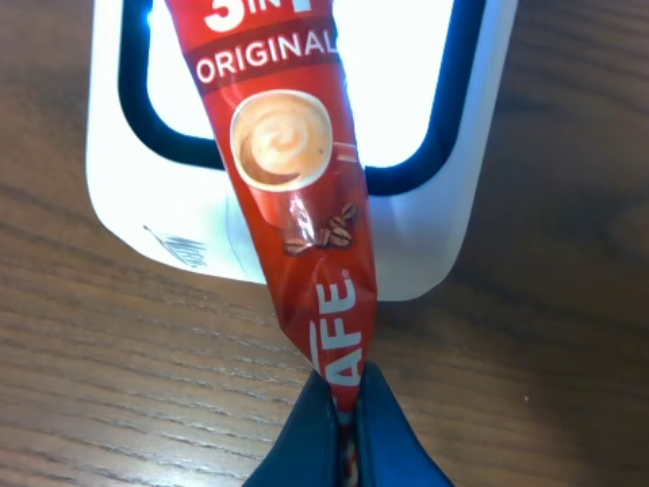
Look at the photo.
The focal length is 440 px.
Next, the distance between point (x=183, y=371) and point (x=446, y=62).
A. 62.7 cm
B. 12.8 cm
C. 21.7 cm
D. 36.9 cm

B

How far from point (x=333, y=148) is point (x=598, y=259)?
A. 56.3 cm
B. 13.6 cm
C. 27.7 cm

B

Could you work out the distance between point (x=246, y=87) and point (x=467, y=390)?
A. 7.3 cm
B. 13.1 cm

B

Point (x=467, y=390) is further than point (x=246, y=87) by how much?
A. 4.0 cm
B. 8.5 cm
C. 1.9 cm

B

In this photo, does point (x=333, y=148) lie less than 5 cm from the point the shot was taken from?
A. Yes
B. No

B

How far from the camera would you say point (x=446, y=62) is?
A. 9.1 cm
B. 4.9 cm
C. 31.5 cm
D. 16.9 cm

A

